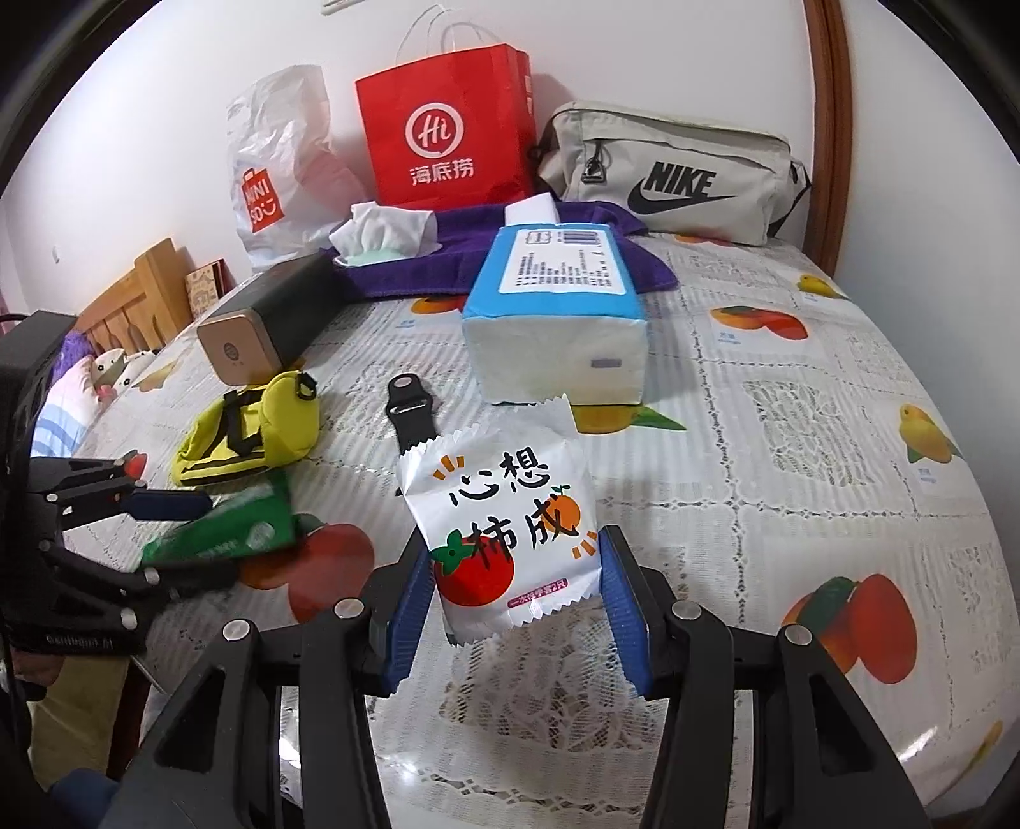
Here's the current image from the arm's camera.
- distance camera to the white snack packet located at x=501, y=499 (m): 0.11
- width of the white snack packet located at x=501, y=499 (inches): 2
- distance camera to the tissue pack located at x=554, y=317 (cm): 17
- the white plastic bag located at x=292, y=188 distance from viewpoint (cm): 41
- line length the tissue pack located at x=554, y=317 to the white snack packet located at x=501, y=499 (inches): 4
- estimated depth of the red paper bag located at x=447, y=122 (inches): 16
